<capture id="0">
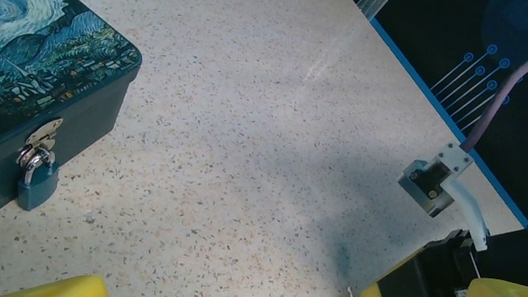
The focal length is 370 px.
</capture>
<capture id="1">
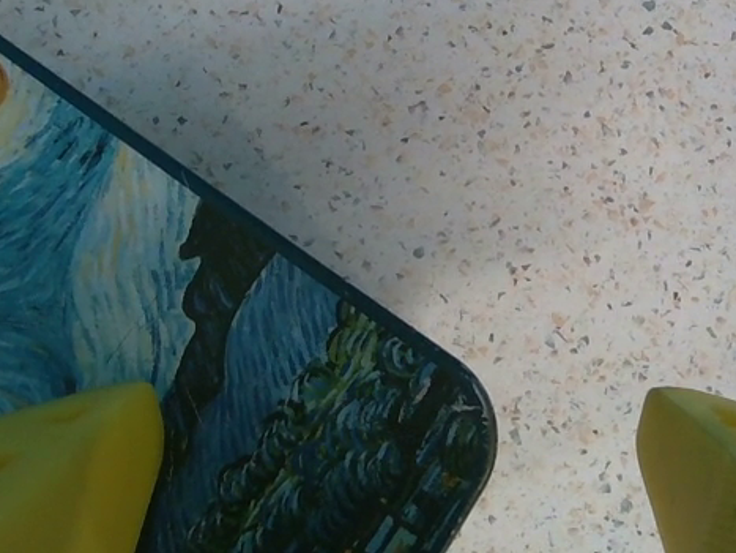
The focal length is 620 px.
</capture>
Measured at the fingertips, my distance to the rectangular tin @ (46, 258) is 6cm.
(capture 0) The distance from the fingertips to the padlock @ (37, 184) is 18cm.
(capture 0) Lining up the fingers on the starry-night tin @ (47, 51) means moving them 14cm to the left and 4cm up.
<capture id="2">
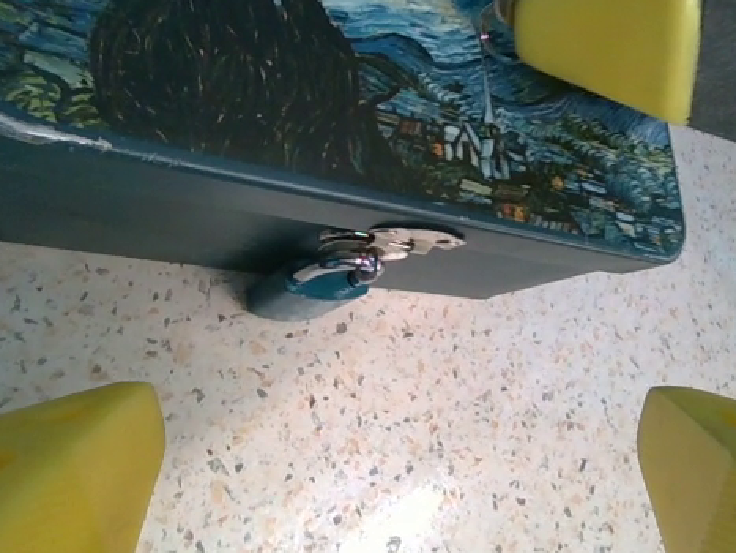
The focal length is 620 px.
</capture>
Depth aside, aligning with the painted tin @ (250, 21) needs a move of 3cm to the left and 5cm up.
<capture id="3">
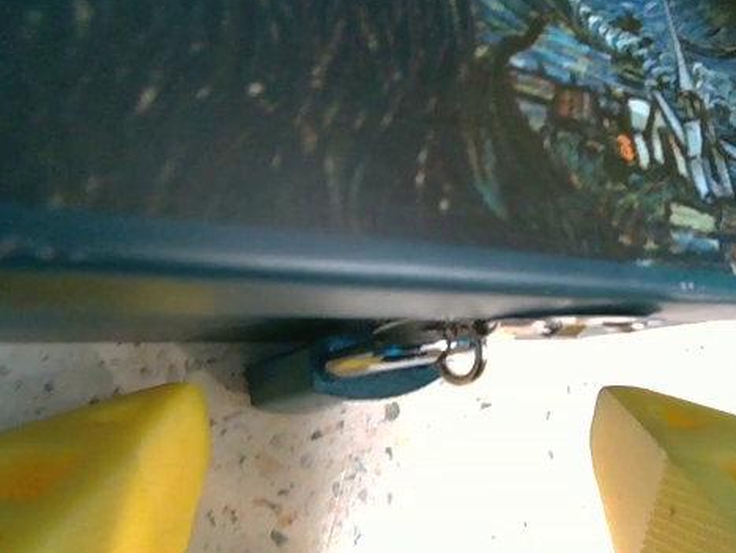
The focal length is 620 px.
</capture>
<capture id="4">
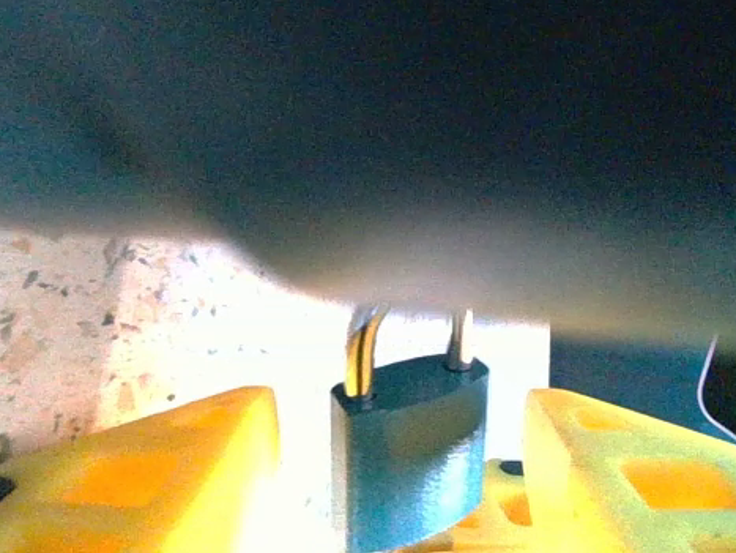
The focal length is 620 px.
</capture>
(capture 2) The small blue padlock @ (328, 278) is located 6cm from the end effector's fingertips.
